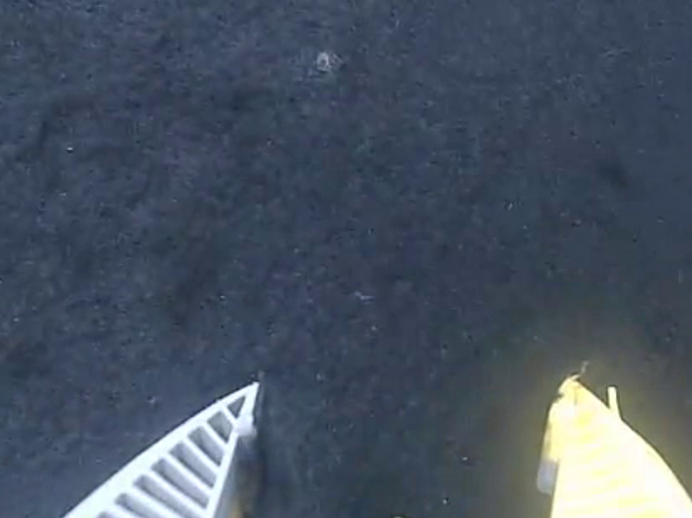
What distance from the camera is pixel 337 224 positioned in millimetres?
218

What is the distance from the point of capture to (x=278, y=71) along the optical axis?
0.803 ft

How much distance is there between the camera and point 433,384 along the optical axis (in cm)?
19.7

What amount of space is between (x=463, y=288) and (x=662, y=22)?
0.153 metres

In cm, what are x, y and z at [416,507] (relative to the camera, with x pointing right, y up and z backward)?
(1.7, -5.9, -18.0)

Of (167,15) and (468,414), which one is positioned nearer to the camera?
(468,414)

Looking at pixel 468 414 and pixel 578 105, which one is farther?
pixel 578 105

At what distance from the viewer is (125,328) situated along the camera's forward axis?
0.190m

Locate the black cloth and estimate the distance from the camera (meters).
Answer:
(174, 158), 0.220 meters

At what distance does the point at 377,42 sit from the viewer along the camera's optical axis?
10.22 inches

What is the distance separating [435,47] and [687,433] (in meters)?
0.146

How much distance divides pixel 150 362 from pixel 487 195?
111 millimetres

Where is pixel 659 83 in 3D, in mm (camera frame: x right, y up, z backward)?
(111, 62, -276)

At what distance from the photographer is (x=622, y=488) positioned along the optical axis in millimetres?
102

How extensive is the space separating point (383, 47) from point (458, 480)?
14.5 centimetres

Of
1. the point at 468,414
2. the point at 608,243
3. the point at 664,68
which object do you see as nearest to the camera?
the point at 468,414

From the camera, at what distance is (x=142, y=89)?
23.0 centimetres

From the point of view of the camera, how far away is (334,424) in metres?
0.187
